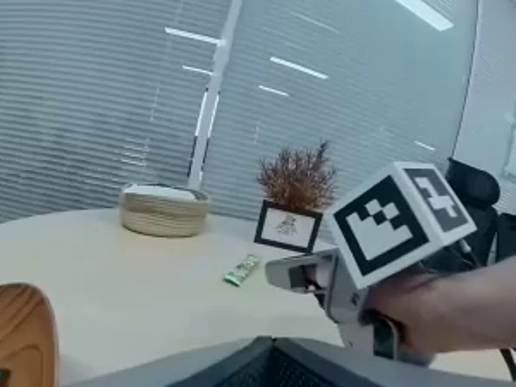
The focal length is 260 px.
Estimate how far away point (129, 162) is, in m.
0.765
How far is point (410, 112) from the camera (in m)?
0.949
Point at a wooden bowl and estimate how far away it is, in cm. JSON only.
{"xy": [150, 214], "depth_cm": 51.8}
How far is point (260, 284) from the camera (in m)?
0.443
